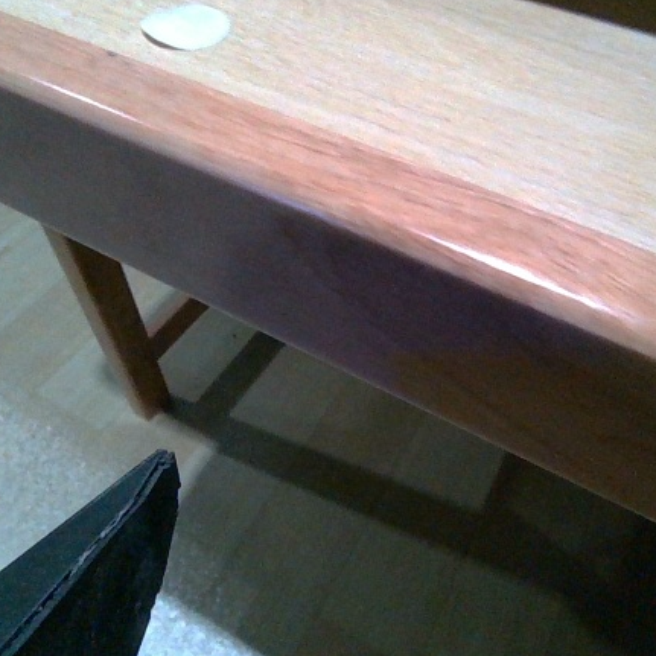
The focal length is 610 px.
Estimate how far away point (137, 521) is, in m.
0.084
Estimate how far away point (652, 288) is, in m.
0.095
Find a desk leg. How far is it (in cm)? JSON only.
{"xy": [98, 277], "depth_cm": 64.5}
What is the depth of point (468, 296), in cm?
10.0
